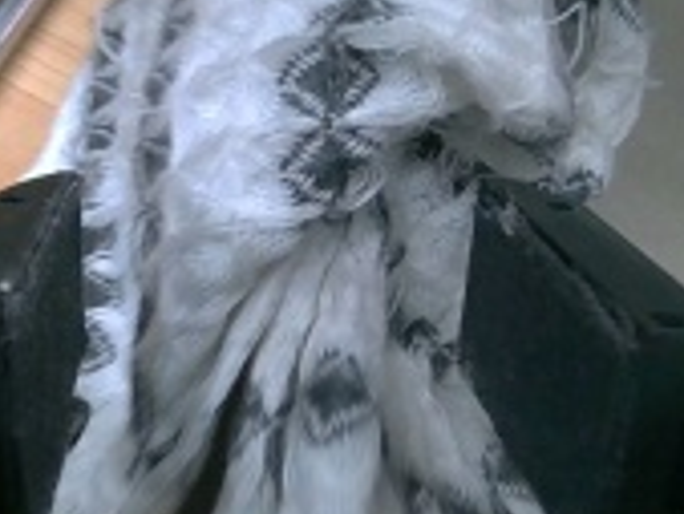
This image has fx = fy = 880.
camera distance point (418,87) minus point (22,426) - 2.0 centimeters.
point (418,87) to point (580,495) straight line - 4.1 centimeters.
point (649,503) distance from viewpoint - 7.8 centimeters.
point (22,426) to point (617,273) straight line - 5.3 centimeters.
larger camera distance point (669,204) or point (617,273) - Point (669,204).
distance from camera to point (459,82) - 9.2 centimeters.
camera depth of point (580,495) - 8.0 centimeters.
